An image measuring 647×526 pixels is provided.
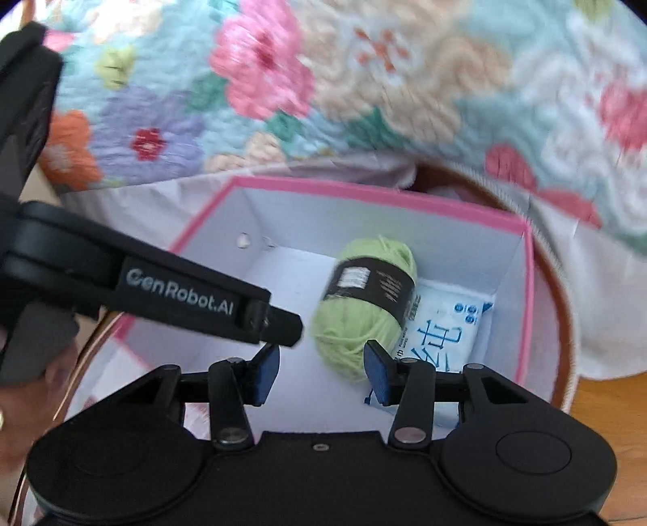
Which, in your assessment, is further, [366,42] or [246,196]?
[246,196]

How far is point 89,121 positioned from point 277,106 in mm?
250

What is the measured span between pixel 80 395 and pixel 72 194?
31.2 cm

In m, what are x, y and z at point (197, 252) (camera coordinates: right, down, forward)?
(-0.125, -0.027, 0.282)

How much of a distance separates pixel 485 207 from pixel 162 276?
247mm

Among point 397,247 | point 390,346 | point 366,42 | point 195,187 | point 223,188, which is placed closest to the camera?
point 366,42

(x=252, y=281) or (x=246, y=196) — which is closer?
(x=246, y=196)

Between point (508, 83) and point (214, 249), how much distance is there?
29.8 cm

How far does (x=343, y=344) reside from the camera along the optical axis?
0.22 metres

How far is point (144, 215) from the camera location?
1.201ft

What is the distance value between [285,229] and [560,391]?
34.1 centimetres

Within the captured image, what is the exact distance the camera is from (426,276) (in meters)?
0.29

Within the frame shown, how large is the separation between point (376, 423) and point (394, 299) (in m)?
0.11

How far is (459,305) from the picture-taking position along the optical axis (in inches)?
9.99

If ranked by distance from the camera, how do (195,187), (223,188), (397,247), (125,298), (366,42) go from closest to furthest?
(125,298), (366,42), (397,247), (223,188), (195,187)

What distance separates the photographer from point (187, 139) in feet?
1.01

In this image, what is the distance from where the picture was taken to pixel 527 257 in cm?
17.7

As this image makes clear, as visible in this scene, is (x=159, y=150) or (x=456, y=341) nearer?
(x=456, y=341)

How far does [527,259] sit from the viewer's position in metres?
0.18

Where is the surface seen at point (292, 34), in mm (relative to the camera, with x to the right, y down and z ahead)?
(-23, -194, 179)

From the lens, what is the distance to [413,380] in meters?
0.08

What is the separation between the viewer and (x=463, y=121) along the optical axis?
0.567ft

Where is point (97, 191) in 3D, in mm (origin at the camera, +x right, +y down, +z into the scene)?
(-334, -131, 341)
